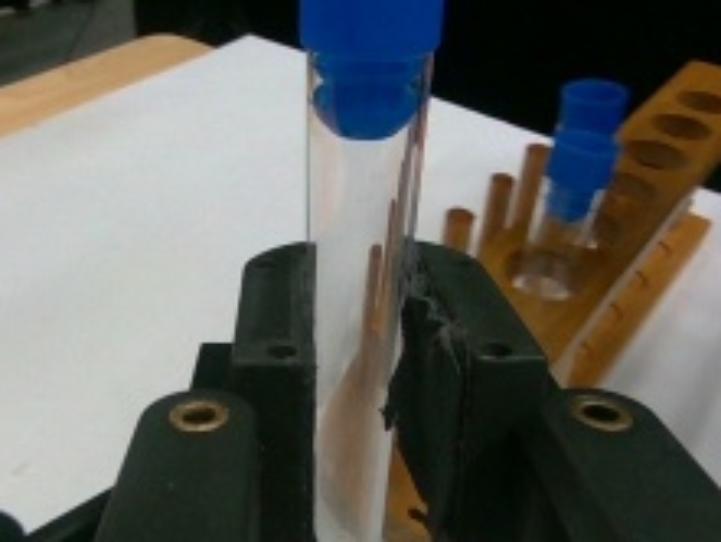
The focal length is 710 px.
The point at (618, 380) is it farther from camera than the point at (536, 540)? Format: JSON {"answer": true}
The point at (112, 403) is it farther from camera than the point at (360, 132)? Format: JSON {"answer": true}
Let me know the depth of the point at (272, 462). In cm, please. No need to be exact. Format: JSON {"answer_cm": 8}
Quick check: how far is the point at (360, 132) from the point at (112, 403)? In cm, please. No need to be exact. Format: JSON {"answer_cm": 21}
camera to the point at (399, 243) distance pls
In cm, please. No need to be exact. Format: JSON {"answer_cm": 8}
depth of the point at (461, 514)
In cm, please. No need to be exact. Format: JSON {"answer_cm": 8}
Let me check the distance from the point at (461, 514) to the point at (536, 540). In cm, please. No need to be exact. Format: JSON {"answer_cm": 1}
